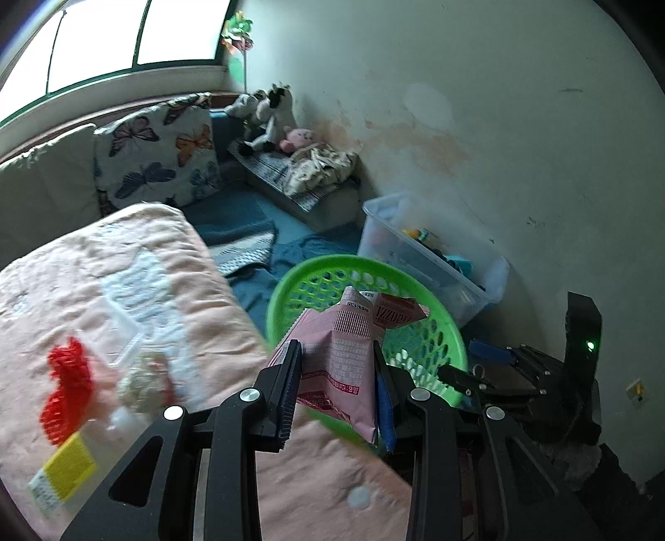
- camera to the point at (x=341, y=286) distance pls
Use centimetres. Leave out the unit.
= 40.0
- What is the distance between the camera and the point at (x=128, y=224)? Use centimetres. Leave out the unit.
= 32.9
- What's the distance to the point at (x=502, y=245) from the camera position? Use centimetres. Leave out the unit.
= 70.2
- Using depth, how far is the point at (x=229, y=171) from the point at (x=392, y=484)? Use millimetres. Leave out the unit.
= 1310
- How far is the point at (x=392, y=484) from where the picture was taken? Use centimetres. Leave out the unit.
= 17.6
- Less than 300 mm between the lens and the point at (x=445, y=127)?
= no
